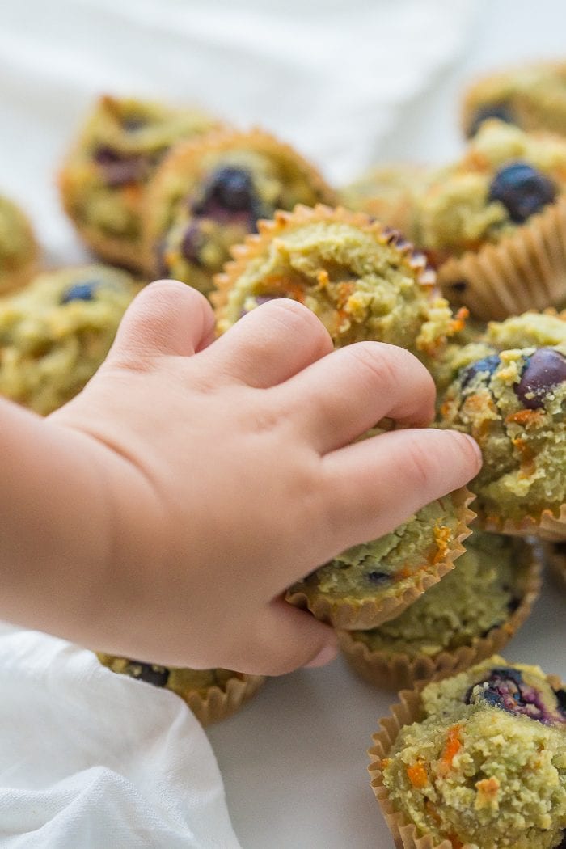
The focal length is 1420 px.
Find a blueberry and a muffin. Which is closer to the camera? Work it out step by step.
Blueberry: pixel (521, 190), depth ≈ 32.1 cm
Muffin: pixel (340, 280), depth ≈ 27.6 cm
Depths: 27.6 < 32.1
Answer: muffin
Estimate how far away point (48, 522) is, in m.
0.213
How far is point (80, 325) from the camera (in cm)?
33.8
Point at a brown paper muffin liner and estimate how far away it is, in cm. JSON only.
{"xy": [298, 221], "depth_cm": 28.7}
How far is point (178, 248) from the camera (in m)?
0.339
